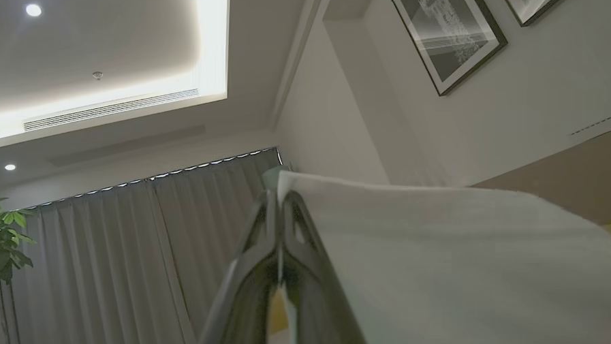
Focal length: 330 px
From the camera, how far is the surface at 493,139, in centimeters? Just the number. 150.5
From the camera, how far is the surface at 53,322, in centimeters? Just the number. 276.8
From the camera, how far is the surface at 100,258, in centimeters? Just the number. 303.6
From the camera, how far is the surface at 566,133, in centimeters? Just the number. 122.5
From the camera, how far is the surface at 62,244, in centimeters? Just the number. 299.2
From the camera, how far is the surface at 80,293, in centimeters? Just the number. 289.6
